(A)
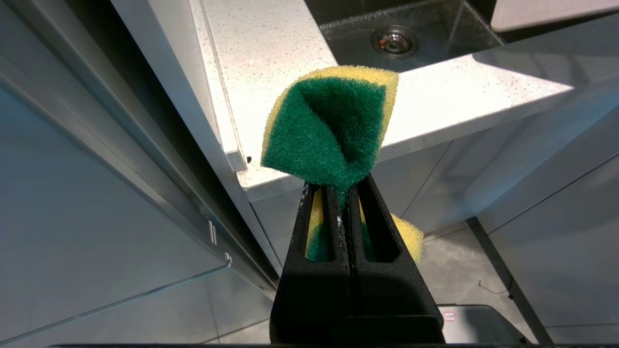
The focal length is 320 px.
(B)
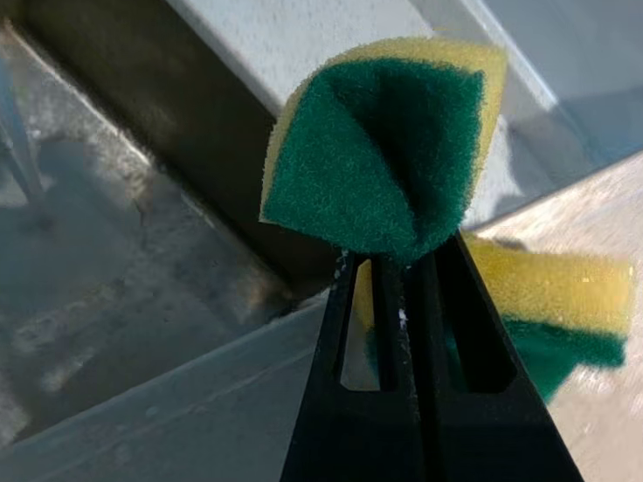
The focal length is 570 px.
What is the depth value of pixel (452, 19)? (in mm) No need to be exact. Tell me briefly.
Maybe 477 millimetres.
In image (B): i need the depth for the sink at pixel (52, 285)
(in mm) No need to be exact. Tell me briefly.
531 millimetres or so.
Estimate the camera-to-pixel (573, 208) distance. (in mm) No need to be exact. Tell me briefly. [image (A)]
I'd estimate 739 millimetres.
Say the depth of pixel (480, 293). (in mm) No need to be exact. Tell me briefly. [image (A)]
Estimated at 1103 millimetres.
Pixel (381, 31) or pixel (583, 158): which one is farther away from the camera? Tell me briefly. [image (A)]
The more distant is pixel (381, 31).
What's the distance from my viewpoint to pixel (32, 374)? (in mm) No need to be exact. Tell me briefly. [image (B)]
The depth is 508 millimetres.
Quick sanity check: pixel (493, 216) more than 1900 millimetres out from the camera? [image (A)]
Nope.
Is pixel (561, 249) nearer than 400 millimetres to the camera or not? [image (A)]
Nope.
